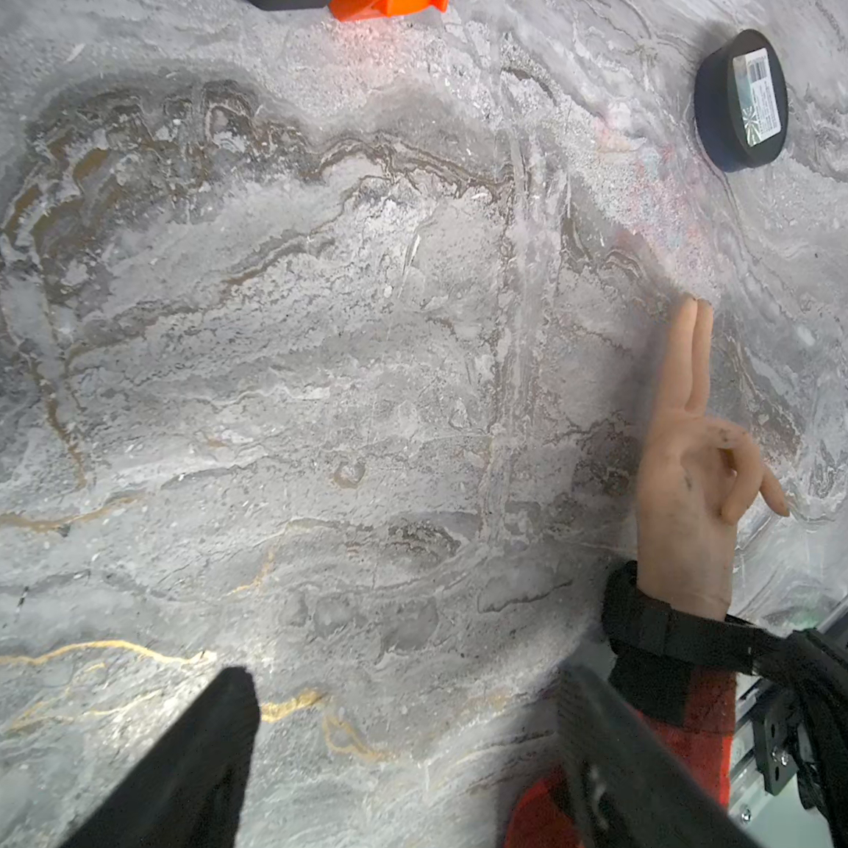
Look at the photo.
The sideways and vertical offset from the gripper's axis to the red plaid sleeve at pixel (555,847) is 2.9 in right and 8.1 in down.
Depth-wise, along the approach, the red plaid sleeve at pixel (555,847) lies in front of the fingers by 2.7 in.
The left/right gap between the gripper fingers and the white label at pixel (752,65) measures 9.1 in right.
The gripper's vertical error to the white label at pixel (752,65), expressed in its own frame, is 5.4 in up.
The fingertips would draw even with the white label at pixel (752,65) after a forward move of 13.1 in.
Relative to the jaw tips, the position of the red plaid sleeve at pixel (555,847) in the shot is lower.
